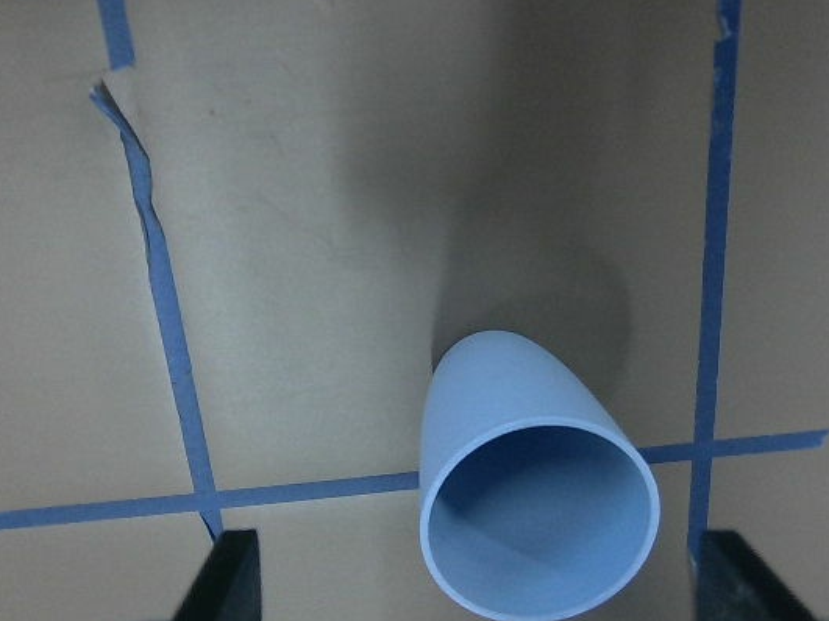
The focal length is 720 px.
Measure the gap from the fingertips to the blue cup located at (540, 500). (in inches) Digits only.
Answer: 4.7
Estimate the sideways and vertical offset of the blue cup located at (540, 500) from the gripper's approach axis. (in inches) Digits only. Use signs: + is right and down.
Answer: (1.3, 1.4)
